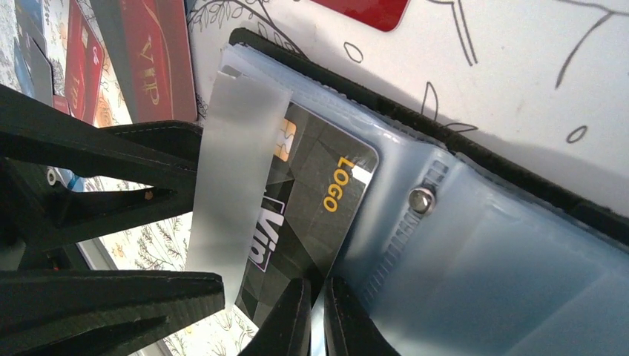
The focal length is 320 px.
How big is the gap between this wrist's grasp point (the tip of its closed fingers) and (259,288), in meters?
0.027

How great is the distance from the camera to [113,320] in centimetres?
7.4

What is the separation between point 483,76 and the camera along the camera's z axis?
0.062 metres

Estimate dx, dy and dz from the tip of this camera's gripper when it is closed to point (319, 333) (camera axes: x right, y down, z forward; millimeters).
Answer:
(-1, 14, 4)

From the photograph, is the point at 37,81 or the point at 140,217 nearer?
the point at 140,217

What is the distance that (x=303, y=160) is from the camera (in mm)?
85

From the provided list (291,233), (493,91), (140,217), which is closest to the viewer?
(493,91)

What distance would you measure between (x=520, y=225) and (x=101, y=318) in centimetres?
8.9

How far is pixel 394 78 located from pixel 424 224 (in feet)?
0.111

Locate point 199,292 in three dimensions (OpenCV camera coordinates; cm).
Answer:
(-3.1, 3.0, 8.4)

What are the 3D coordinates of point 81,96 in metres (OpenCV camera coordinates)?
(-0.164, -0.059, 0.221)

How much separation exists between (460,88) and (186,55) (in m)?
0.105

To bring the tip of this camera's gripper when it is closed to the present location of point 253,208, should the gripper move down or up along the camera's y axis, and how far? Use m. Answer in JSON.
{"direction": "up", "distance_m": 0.025}

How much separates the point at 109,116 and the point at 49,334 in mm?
164

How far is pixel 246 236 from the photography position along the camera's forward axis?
0.106 m

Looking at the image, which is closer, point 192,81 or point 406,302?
point 406,302

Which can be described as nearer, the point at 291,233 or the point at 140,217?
the point at 291,233

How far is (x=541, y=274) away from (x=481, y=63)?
0.040m

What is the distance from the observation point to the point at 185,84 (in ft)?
0.425

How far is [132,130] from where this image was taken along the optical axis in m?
0.123

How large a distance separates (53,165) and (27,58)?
0.297m

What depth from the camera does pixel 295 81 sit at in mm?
85

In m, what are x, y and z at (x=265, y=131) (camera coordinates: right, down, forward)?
(-0.014, -0.014, 0.089)

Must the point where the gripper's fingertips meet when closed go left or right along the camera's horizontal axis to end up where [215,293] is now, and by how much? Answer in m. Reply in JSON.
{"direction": "left", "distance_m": 0.030}

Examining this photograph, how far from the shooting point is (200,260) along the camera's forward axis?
0.114 m

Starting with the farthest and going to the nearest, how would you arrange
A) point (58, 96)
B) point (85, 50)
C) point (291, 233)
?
point (58, 96) → point (85, 50) → point (291, 233)

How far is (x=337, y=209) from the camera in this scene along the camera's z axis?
8.2cm
